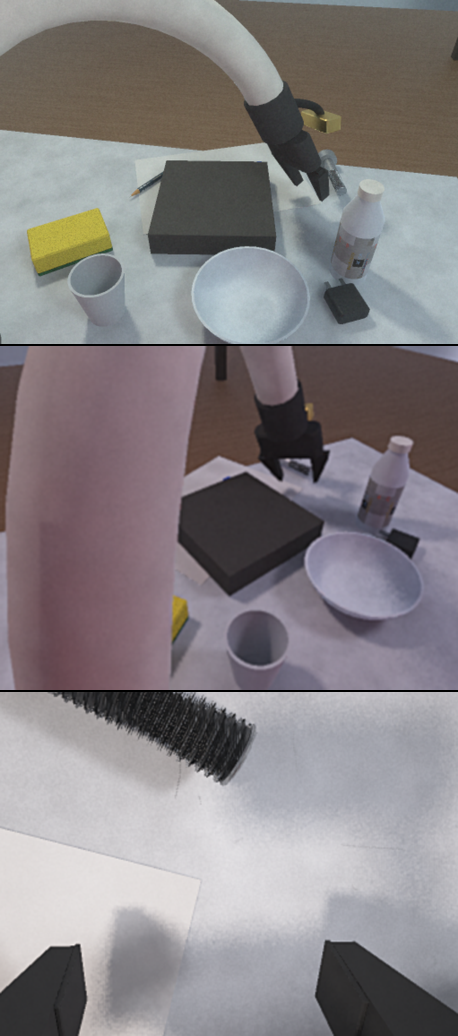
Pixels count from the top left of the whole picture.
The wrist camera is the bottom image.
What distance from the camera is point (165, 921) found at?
0.443 ft

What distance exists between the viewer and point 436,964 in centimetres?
17.2

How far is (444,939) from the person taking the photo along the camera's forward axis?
174 millimetres

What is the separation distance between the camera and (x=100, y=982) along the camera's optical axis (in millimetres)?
127

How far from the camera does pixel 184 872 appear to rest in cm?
13.9

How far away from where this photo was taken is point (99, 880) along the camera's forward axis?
0.420ft

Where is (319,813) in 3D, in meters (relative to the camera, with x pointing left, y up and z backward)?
(-0.031, 0.018, -0.156)

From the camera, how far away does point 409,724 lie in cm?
17.0

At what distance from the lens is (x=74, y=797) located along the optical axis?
12.7 centimetres

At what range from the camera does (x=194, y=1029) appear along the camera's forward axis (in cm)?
13.9
